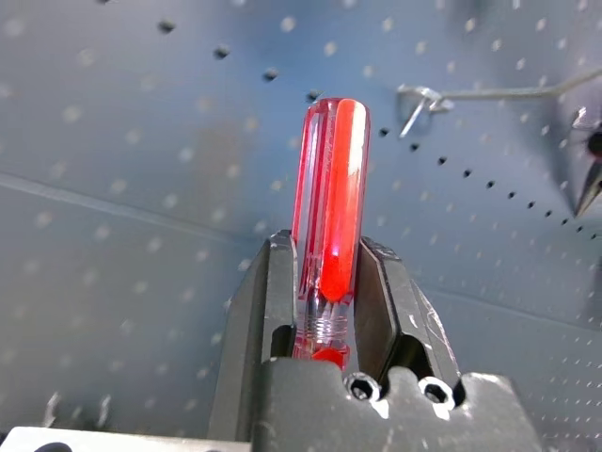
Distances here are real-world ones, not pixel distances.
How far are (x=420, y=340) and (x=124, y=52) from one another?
16.7 centimetres

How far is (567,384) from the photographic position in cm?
35.8

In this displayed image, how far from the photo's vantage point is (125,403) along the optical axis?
8.15 inches

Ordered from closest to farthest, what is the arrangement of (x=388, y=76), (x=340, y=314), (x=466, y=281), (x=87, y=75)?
1. (x=340, y=314)
2. (x=87, y=75)
3. (x=388, y=76)
4. (x=466, y=281)

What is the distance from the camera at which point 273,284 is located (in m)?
0.092

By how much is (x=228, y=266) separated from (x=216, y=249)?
0.012 m

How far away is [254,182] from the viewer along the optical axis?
0.198 meters

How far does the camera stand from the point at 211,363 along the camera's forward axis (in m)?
0.218

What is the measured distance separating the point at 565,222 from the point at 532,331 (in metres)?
0.096

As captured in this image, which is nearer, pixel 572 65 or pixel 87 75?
pixel 87 75

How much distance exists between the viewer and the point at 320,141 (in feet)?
0.392

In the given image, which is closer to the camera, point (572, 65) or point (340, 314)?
point (340, 314)

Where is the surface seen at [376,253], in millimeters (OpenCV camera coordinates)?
(23, 7, 110)

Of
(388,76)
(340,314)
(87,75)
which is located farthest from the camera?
(388,76)

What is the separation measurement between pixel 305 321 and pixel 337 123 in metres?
0.063

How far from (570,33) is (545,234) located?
144mm

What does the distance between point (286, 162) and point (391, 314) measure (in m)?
0.133

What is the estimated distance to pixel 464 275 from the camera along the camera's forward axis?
26.8 centimetres

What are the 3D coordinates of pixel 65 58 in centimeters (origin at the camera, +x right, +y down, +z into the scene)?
(-9.9, -7.2, 15.6)

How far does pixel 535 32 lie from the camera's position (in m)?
0.238

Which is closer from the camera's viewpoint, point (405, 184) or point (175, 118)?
point (175, 118)

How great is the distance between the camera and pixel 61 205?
0.168 m

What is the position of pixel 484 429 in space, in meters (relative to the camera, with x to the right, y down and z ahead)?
(0.029, 0.031, 0.057)
